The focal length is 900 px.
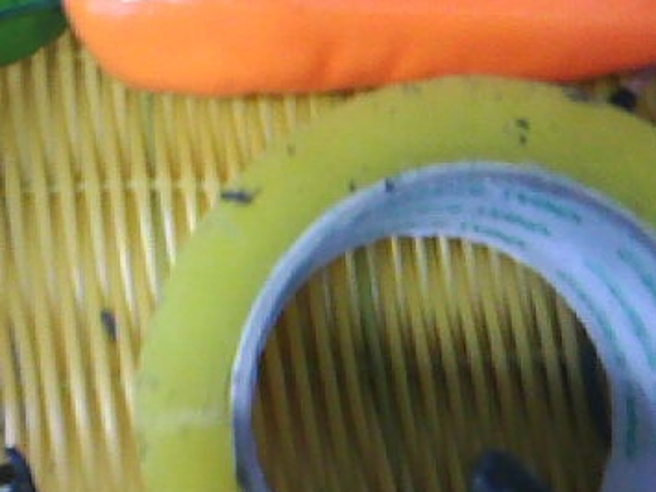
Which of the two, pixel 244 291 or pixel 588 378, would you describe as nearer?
pixel 244 291

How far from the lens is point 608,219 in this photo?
0.16 m

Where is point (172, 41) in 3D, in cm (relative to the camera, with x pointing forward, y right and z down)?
(18.2, -3.1, -4.1)

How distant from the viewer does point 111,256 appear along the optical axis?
0.20 meters

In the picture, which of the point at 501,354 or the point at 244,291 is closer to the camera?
the point at 244,291

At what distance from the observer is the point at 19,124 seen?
205mm

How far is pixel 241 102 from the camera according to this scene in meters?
0.21

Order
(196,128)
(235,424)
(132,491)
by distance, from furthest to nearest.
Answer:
(196,128) → (132,491) → (235,424)

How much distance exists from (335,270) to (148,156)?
51 mm

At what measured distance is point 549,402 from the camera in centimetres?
20.3

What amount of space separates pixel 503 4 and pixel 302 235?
0.232ft

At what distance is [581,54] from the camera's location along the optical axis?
19.8 cm

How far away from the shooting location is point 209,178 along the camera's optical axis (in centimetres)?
20.8

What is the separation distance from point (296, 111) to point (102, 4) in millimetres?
52

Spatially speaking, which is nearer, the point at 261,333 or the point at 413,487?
the point at 261,333

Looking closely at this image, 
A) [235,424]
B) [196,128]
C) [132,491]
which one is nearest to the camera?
[235,424]

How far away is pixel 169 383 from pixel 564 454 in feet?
0.32

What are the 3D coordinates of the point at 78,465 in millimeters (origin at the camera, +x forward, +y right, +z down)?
(191, -54, 47)

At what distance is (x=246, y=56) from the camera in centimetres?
18.6

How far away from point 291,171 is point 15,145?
8.0 centimetres

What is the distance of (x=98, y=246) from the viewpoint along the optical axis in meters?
0.20

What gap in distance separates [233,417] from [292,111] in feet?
0.28

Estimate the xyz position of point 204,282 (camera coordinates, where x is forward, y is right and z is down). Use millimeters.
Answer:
(153, -21, 6)
